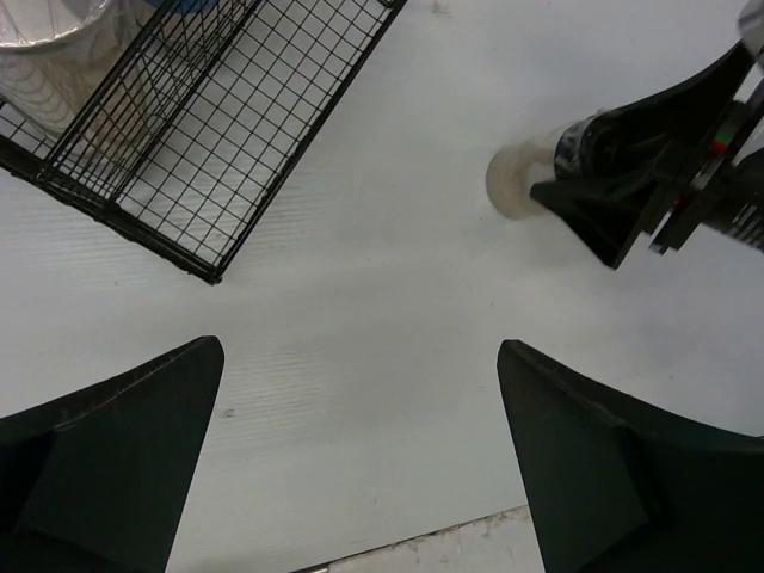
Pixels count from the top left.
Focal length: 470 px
Lateral shift needed to align the end effector with the shiny plastic-wrapped lid at (32, 24)? Use millimetres. 93 millimetres to the left
how far forward must the claw go to be level with the shiny plastic-wrapped lid at (32, 24)
Use millimetres. 61 millimetres
